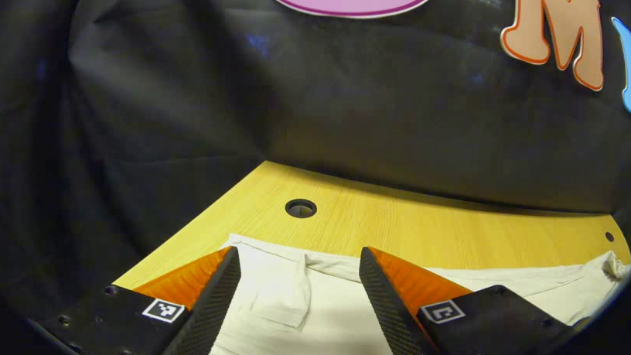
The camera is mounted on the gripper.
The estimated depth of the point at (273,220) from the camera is thirty-eight centimetres.
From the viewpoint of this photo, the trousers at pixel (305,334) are twenty-one centimetres away.
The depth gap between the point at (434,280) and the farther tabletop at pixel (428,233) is twenty-six centimetres.
